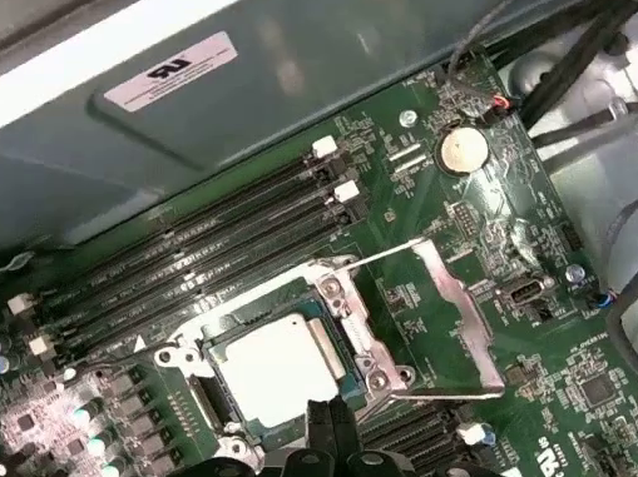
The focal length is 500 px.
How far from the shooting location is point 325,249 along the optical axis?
0.743ft

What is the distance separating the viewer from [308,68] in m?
0.158

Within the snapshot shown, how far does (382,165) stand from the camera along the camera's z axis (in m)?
0.226

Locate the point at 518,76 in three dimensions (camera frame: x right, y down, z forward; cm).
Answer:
(9.5, -7.7, 24.2)

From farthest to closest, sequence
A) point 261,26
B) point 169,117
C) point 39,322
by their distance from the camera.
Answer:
point 39,322, point 169,117, point 261,26

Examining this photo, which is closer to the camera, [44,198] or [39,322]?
[44,198]

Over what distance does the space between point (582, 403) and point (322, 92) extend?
0.591 feet

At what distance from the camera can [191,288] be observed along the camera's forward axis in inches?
8.91

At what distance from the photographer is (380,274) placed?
0.742 ft

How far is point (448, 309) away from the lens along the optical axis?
22.7 centimetres

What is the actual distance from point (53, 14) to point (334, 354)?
0.572 feet

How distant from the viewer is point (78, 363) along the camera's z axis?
0.740ft

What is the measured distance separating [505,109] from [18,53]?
0.604 ft

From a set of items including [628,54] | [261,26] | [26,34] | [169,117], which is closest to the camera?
[26,34]

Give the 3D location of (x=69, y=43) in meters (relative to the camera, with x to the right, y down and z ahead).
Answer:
(-0.038, -0.030, 0.075)

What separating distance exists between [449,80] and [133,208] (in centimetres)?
15.2

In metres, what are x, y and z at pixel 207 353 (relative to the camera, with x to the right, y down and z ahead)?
(-0.051, 0.053, 0.224)

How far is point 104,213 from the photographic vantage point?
21.2cm

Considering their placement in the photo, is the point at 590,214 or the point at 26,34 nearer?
the point at 26,34

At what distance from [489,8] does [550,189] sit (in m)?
0.084

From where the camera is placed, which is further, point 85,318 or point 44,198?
point 85,318

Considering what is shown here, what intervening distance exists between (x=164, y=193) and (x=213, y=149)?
0.039 metres

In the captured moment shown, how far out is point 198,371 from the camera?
0.224 meters
